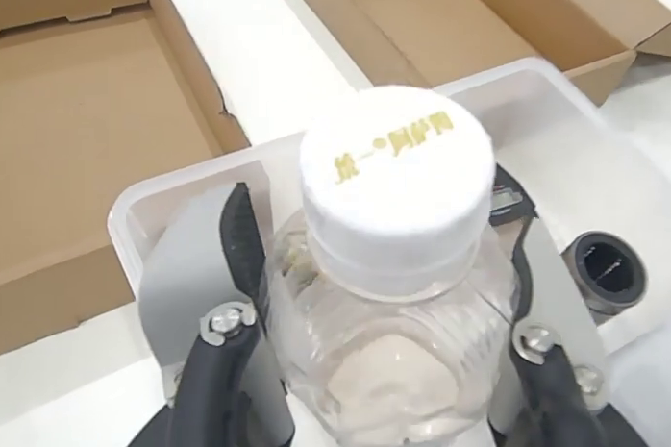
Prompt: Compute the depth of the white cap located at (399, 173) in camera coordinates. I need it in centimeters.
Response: about 8.1 cm

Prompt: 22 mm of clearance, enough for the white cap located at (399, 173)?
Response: no

